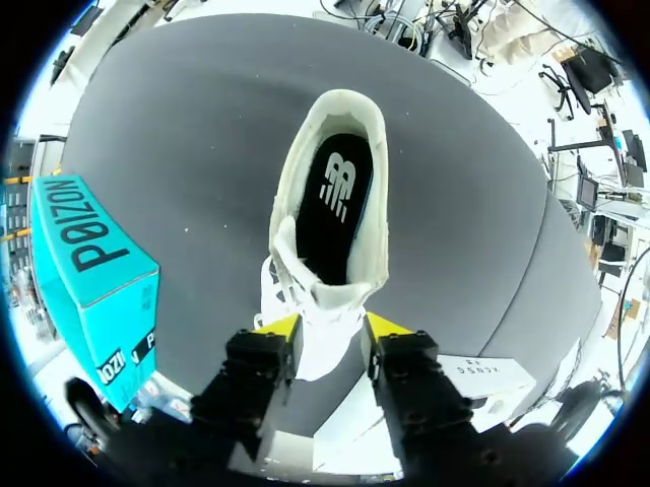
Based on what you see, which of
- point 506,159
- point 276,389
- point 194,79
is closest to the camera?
point 276,389

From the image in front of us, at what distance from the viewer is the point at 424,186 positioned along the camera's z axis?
0.230 m

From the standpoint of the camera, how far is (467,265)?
0.247 metres

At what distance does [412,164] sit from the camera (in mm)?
226

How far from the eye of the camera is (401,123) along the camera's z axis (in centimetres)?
21.7

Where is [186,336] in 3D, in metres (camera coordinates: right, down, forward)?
(-0.228, 0.155, 0.258)

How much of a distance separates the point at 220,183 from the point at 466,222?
310 mm

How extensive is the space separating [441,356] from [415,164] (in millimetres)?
278

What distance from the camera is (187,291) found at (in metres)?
0.245

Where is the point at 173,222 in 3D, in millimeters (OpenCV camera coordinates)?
(-208, -21, 229)

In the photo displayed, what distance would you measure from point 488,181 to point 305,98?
10.32 inches

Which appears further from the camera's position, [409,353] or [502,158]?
[502,158]

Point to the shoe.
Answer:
[329,218]

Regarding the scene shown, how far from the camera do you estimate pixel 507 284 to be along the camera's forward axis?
256mm

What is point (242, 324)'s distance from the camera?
0.831 ft

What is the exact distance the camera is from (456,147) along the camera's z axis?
22.2 cm

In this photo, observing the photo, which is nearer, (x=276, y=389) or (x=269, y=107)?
(x=276, y=389)

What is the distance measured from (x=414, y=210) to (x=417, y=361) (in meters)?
0.194
